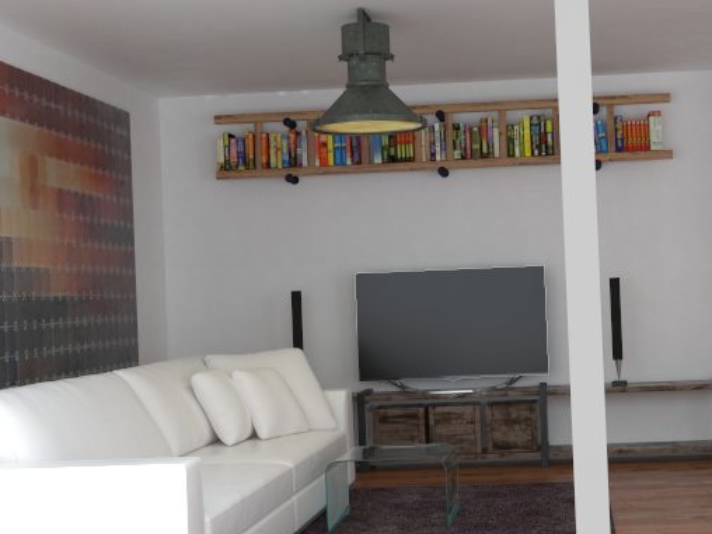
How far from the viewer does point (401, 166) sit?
26.6ft

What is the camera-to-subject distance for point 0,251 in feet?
20.1

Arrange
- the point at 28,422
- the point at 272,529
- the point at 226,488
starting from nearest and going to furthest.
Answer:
1. the point at 28,422
2. the point at 226,488
3. the point at 272,529

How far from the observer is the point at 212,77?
7.84m

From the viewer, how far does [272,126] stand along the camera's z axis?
8422mm

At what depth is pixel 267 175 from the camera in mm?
8264

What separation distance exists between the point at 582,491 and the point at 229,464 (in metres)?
2.59

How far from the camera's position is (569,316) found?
315 centimetres

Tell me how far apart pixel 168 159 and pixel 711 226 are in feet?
11.9

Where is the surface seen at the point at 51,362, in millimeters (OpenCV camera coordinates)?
(-1563, 494, 6633)

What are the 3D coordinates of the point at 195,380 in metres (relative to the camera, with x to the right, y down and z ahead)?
(-0.78, 0.55, 6.18)

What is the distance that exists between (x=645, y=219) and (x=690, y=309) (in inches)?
25.8

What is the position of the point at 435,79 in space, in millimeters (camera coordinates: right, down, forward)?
(514, -1216, 8056)

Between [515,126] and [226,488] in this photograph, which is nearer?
[226,488]

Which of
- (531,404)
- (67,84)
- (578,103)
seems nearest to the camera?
(578,103)

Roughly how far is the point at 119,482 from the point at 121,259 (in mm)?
3706

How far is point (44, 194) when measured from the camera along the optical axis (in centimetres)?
664

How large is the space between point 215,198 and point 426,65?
1.81m

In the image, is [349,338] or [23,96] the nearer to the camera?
[23,96]

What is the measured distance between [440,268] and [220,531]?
401cm

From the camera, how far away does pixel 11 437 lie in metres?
4.45

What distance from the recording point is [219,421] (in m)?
6.17
